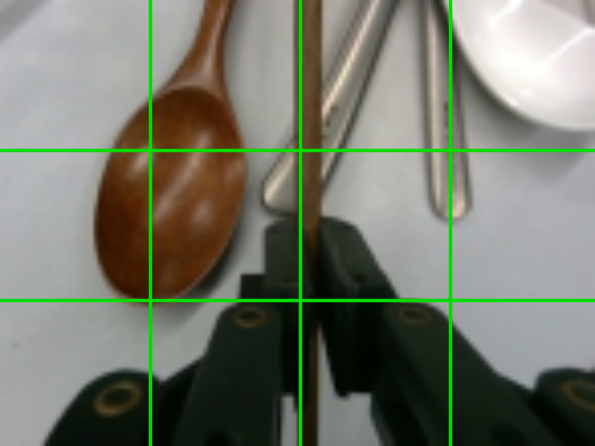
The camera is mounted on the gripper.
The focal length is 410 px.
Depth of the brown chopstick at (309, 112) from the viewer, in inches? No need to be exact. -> 4 in
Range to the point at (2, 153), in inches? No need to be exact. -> 5 in
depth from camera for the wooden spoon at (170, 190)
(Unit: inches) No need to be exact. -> 5 in
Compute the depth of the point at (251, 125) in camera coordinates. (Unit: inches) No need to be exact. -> 5 in
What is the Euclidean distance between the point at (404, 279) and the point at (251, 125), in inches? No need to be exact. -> 3 in
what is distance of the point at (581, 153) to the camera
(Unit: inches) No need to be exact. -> 6 in
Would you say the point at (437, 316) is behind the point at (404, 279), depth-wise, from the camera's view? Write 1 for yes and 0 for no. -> 0
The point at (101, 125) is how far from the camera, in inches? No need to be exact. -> 5 in
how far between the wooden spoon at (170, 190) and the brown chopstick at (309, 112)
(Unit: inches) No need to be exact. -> 2 in
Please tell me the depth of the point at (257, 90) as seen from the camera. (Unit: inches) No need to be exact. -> 5 in
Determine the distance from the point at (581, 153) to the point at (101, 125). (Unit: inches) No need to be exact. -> 6 in
